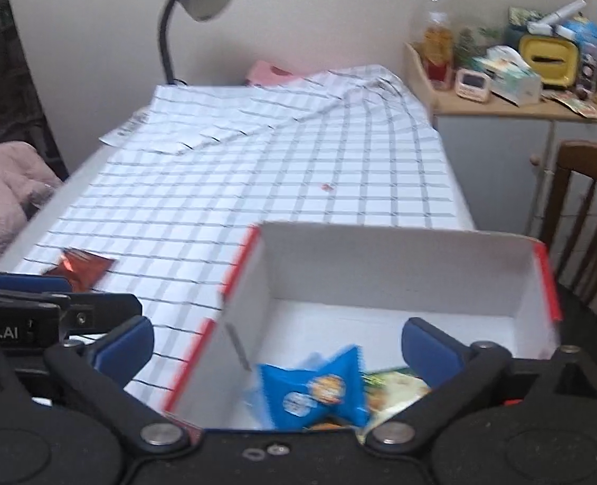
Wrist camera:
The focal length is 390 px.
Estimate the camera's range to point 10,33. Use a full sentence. The camera is separated from point 10,33 by 90.9 inches.
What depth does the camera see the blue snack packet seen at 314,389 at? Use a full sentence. The blue snack packet seen at 314,389 appears at a camera distance of 12.0 inches.
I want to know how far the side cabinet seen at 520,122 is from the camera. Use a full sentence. The distance from the camera to the side cabinet seen at 520,122 is 29.4 inches.
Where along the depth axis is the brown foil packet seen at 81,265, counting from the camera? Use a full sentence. The image puts the brown foil packet seen at 81,265 at a depth of 18.8 inches.
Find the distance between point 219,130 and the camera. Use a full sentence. Point 219,130 sits 33.0 inches from the camera.
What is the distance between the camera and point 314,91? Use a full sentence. From the viewpoint of this photo, point 314,91 is 35.3 inches away.
